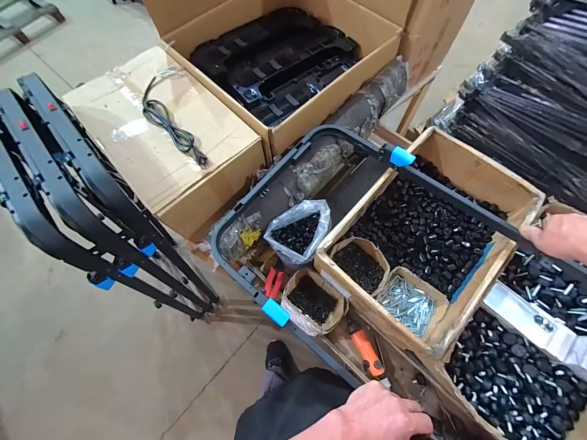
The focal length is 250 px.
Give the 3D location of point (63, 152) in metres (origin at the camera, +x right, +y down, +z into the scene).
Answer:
(-0.451, -0.133, 0.493)

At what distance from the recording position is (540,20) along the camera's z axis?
0.941 metres

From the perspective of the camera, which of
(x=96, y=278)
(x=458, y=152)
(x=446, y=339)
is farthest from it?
(x=458, y=152)

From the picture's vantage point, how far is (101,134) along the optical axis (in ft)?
2.235

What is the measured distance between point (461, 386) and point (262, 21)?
1295mm

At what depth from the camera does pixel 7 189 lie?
0.460 m

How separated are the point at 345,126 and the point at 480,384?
0.737 metres

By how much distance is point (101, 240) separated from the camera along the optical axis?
52.5cm

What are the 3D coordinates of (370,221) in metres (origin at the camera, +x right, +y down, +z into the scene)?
(0.240, 0.006, 0.781)

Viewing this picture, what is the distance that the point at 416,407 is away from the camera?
1.356ft

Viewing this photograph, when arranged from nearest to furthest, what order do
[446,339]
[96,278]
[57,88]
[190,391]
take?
[446,339]
[96,278]
[190,391]
[57,88]

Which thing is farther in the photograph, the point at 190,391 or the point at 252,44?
the point at 190,391

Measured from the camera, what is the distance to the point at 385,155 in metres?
0.653

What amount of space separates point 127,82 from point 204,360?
1264mm

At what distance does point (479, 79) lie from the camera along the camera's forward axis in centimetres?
118.4

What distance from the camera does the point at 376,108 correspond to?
775 mm

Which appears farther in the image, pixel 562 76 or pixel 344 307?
pixel 562 76

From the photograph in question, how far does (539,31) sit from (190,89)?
4.288ft

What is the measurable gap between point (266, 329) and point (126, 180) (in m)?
0.997

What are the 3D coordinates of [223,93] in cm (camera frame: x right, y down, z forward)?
(-19.2, -34.8, 69.2)

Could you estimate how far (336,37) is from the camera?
36.38 inches

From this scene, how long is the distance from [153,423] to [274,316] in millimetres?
1294
